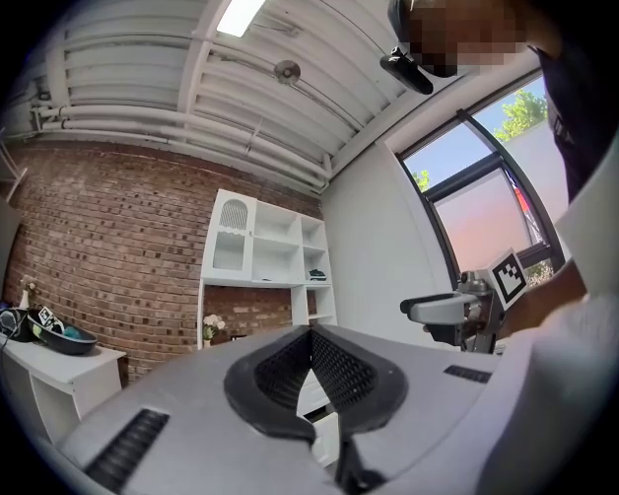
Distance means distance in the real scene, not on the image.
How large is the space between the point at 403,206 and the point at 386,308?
0.962 meters

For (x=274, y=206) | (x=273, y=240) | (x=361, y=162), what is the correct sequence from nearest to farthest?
(x=273, y=240) < (x=274, y=206) < (x=361, y=162)

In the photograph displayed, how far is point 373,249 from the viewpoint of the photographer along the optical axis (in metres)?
1.440

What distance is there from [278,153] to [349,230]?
119.1cm

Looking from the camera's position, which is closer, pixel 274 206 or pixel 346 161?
pixel 274 206

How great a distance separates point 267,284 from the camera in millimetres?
1084

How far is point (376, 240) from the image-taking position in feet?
4.706

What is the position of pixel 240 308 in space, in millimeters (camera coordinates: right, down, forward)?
(-568, 503, 1121)

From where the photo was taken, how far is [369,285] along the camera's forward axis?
140.3 cm

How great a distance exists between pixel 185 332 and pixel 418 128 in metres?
3.021

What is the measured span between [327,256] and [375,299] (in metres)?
0.622

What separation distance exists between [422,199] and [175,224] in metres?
2.339

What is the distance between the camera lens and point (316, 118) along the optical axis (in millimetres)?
1471

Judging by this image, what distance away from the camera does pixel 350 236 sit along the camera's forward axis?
170.9 centimetres

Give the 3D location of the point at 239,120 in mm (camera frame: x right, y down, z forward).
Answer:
(-831, -1494, 1343)

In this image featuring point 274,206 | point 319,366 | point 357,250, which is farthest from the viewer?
point 357,250

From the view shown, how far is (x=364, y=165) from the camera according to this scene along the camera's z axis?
1.711 meters

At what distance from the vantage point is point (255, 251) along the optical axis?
1299mm

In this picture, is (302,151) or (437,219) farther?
(302,151)

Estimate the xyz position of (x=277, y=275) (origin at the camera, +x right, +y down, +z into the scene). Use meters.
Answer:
(-0.296, 0.260, 1.341)

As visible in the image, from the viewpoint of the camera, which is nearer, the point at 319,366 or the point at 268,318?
the point at 319,366

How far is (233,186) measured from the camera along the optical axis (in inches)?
58.42

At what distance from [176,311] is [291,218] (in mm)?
1275
